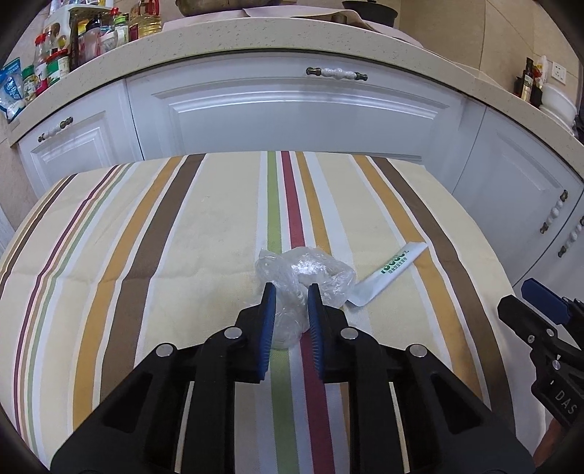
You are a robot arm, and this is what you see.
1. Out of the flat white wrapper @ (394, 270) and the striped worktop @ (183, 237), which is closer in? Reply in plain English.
The flat white wrapper is closer.
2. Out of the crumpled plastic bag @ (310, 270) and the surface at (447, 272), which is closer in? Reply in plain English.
The crumpled plastic bag @ (310, 270) is closer.
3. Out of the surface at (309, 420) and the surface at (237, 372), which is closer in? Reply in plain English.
The surface at (237, 372) is closer.
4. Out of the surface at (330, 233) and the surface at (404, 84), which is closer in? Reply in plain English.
The surface at (330, 233) is closer.
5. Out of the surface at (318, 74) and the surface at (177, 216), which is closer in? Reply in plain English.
The surface at (177, 216) is closer.
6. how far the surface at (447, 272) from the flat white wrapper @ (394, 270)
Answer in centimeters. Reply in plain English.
I'd say 7.1 centimetres.
